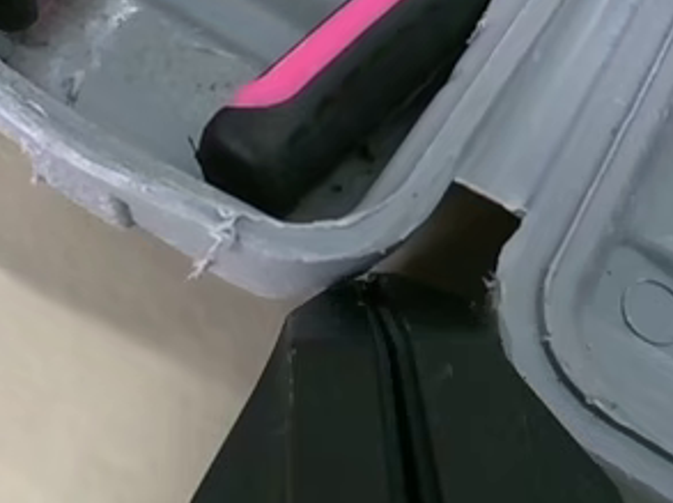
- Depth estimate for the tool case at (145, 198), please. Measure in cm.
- Maybe 8.5 centimeters.
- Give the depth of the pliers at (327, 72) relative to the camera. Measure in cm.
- About 9.4 centimeters.
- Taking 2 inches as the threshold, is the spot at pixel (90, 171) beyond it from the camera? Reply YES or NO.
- YES
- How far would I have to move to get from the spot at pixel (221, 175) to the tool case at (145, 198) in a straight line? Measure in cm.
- About 1.0 centimeters.
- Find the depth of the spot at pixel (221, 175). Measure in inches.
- The spot at pixel (221, 175) sits about 3.6 inches away.
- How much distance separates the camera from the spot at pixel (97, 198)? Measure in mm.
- The camera is 93 millimeters from the spot at pixel (97, 198).
